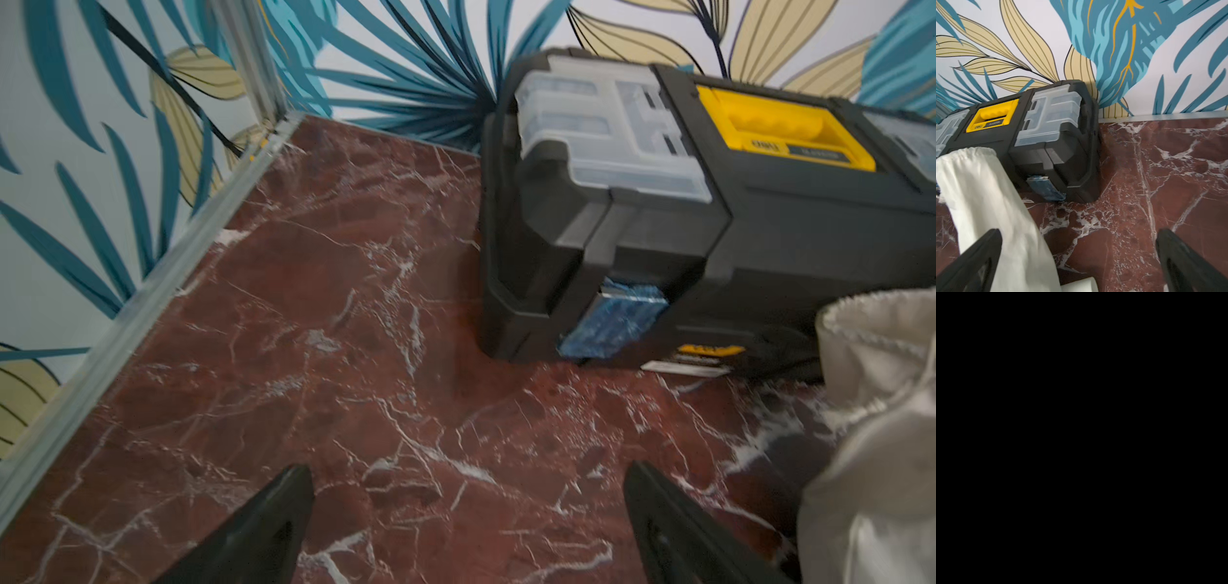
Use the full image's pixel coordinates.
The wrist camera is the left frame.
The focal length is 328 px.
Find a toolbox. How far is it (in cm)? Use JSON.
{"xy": [785, 227], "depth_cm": 18.4}
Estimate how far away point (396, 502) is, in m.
0.24
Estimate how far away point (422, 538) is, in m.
0.24
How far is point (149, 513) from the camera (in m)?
0.22
